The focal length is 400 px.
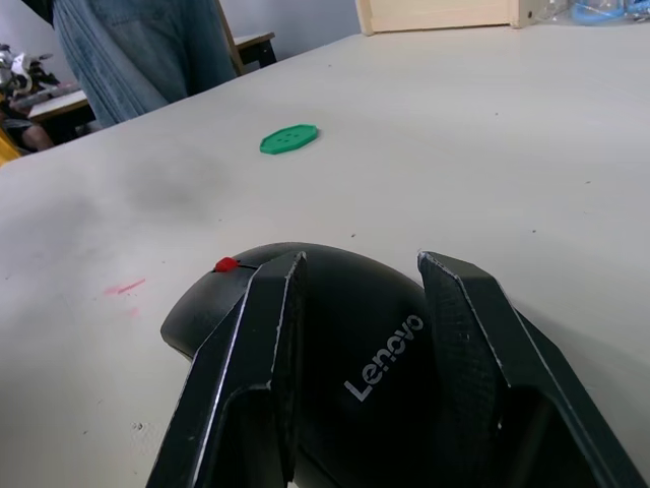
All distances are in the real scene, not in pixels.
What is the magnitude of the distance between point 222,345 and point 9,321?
233 mm

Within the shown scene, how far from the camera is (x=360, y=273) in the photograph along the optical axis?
0.381ft

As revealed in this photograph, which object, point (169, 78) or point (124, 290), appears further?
point (169, 78)

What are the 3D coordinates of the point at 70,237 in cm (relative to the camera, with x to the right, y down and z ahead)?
(-19.9, -0.3, 30.7)

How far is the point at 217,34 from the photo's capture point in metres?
0.870

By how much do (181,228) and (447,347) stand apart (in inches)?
8.61

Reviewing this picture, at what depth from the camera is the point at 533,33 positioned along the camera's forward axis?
415mm

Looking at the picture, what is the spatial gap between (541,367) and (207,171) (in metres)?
0.322

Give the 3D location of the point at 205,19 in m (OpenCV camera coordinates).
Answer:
(-0.258, -0.478, 0.850)

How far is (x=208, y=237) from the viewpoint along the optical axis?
240mm

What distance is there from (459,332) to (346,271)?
4.7 centimetres

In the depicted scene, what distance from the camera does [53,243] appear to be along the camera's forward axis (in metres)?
0.307

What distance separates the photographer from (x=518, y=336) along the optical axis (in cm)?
6.4

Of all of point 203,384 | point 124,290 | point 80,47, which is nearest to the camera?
point 203,384

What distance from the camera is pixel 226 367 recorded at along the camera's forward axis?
0.061m

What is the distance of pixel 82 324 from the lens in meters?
0.202

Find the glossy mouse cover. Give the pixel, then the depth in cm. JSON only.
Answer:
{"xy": [350, 304], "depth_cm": 10.4}

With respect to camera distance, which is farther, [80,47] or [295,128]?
[80,47]
